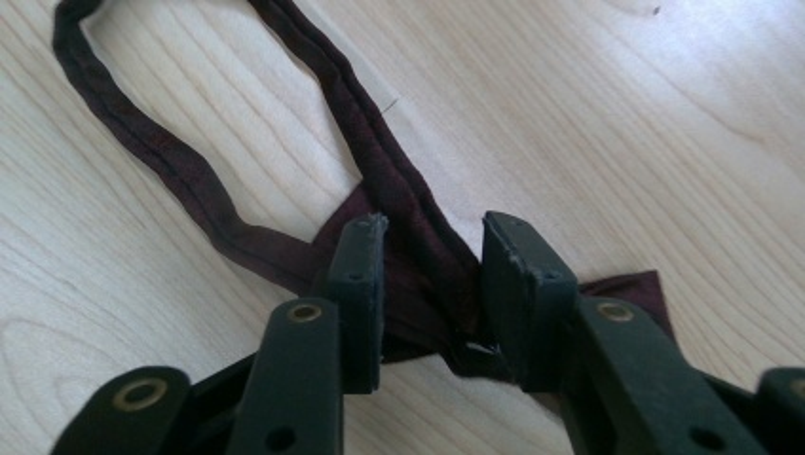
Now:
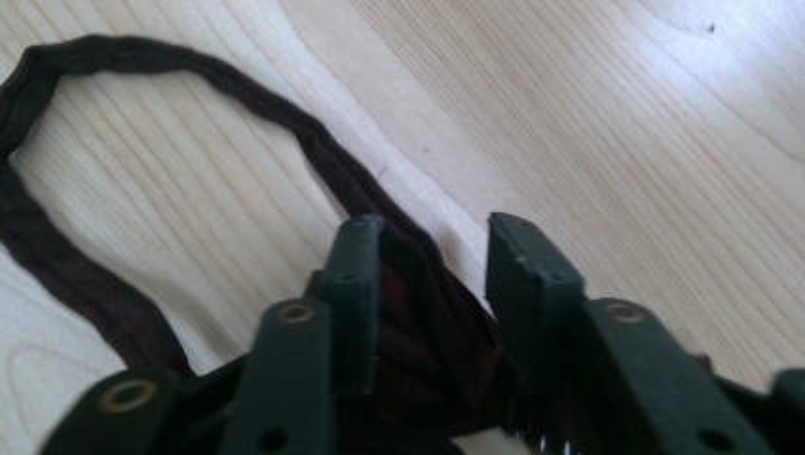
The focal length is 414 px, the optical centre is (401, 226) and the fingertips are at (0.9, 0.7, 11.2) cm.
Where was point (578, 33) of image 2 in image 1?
[528, 15]
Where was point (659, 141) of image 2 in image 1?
[607, 117]
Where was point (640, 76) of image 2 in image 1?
[589, 57]
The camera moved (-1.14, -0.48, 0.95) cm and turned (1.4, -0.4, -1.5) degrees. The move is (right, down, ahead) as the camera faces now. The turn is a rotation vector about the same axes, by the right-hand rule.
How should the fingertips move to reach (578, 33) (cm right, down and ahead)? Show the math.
Same point in image 1: (528, 15)
Lens distortion: small
Without the rotation = (528, 15) rotated by (-1.4, 0.4, 1.5) degrees = (535, 31)
Parallax in x = 535 - 578 = -43 px
Pixels from centre = 535 - 401 = 134 px
Depth = (focal length * move right - pixels from centre * move ahead) / parallax = (414 * (-1.14) - 134 * 0.95) / (-43) = (-471.96 - 127.3) / (-43) = -599.26 / (-43) = 13.9 cm
Right of the camera = (x - centre x) * depth / focal length = (578 - 401) * 13.9 / 414 = 5.9 cm
Down from the camera = (y - centre y) * depth / focal length = (33 - 226) * 13.9 / 414 = -6.5 cm
Offset = (right, down, depth) - fingertips = (5.9, -6.5, 13.9) - (0.9, 0.7, 11.2) = (5.0, -7.2, 2.7) cm
Between the fingers? no
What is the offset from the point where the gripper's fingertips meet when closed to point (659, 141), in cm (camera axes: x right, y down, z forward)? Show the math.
Same point in image 1: (607, 117)
Lens distortion: small
Without the rotation = (607, 117) rotated by (-1.4, 0.4, 1.5) degrees = (612, 133)
Parallax in x = 612 - 659 = -47 px
Pixels from centre = 612 - 401 = 211 px
Depth = (focal length * move right - pixels from centre * move ahead) / parallax = (414 * (-1.14) - 211 * 0.95) / (-47) = (-471.96 - 200.45) / (-47) = -672.41 / (-47) = 14.3 cm
Right of the camera = (x - centre x) * depth / focal length = (659 - 401) * 14.3 / 414 = 8.9 cm
Down from the camera = (y - centre y) * depth / focal length = (141 - 226) * 14.3 / 414 = -2.9 cm
Offset = (right, down, depth) - fingertips = (8.9, -2.9, 14.3) - (0.9, 0.7, 11.2) = (8.0, -3.6, 3.1) cm
Between the fingers? no
